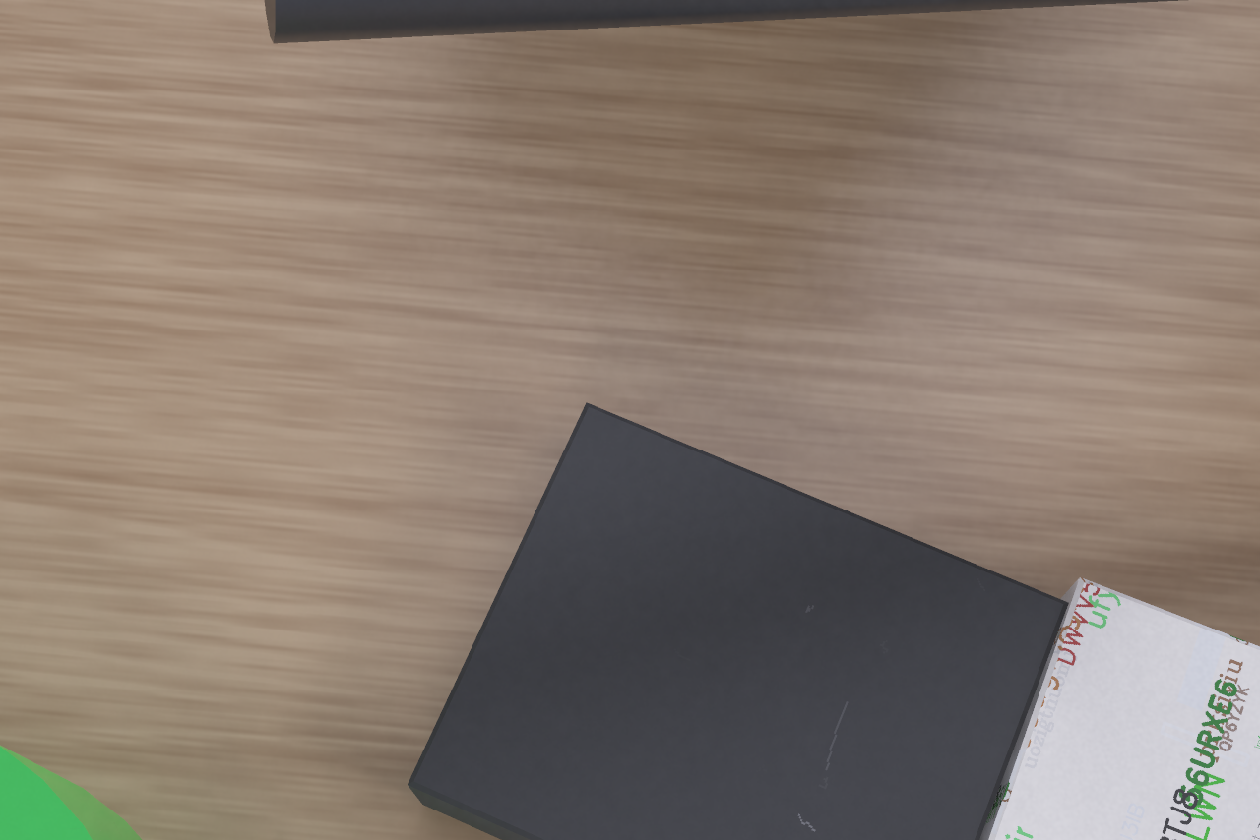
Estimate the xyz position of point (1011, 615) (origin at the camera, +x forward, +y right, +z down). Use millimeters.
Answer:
(313, 59, 30)

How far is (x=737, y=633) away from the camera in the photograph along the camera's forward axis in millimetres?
312

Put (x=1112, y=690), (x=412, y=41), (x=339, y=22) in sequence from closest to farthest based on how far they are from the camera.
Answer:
(x=339, y=22) < (x=1112, y=690) < (x=412, y=41)

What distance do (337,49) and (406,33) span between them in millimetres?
148

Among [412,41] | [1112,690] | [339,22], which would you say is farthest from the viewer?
[412,41]

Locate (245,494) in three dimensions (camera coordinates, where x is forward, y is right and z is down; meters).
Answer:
(0.346, -0.066, 0.013)

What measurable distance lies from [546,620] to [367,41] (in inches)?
4.84

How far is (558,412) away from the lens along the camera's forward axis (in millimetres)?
350

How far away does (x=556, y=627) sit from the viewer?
31.3 centimetres

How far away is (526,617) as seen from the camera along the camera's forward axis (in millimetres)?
313

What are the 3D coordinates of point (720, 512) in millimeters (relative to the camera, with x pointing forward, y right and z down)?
(318, 14, 15)

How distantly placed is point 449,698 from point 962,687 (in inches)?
3.11

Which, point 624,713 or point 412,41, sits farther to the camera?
point 412,41

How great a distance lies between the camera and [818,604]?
0.314 metres

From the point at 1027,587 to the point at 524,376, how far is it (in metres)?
0.095

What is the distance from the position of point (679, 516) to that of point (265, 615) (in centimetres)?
7.5

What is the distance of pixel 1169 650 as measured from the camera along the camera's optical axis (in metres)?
0.309

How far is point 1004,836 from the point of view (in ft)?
0.986

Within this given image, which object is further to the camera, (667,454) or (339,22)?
(667,454)

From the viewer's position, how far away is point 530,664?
12.24 inches

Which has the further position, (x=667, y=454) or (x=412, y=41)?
(x=412, y=41)

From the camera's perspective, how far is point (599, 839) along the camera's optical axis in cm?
30.3

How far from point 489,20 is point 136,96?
0.529 feet
